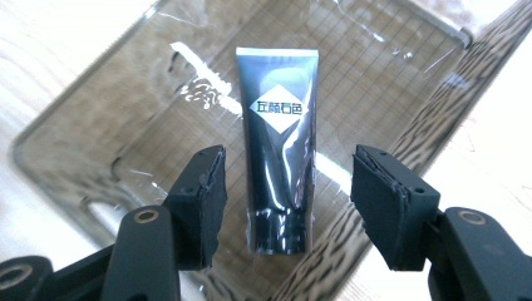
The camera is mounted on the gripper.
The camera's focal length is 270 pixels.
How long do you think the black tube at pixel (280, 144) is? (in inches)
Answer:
I make the black tube at pixel (280, 144) about 5.5 inches.
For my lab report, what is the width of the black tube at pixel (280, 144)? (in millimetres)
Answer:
45 millimetres wide.
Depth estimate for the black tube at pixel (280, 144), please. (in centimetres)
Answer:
The camera is 17.4 centimetres from the black tube at pixel (280, 144).
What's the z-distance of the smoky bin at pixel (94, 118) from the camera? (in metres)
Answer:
Around 0.156 metres.
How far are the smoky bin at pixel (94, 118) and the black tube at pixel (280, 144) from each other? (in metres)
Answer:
It comes to 0.110 metres.
